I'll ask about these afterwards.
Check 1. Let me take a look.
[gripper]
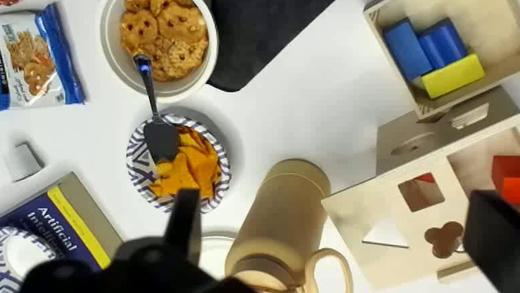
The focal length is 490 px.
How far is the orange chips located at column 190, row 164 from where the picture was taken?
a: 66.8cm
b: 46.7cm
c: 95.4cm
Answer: a
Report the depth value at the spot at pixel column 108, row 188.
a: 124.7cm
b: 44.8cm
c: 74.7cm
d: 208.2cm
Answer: c
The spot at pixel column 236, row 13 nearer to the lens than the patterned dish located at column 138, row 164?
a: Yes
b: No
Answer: a
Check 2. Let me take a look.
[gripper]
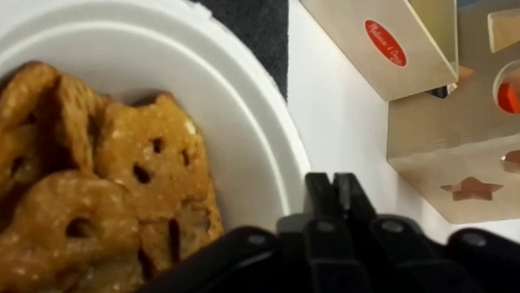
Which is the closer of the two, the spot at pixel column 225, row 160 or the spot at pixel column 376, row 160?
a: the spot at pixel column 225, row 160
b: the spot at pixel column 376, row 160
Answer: a
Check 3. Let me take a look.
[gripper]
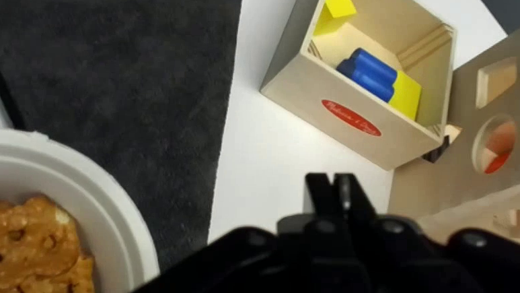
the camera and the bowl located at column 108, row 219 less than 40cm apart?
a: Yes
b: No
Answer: a
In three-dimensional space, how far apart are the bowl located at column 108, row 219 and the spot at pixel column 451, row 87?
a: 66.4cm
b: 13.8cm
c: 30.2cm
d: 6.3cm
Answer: c
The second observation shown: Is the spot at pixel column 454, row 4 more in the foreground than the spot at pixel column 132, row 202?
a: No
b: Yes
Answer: a
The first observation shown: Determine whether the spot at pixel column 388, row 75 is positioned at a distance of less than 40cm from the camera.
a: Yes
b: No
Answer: b
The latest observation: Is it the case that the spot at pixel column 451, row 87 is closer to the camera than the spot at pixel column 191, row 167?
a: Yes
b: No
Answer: b
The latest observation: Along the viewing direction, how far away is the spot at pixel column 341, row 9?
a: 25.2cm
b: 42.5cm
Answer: b
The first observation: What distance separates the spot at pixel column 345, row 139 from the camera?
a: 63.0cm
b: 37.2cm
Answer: a
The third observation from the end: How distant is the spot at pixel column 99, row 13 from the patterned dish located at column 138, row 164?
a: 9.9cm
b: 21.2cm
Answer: b
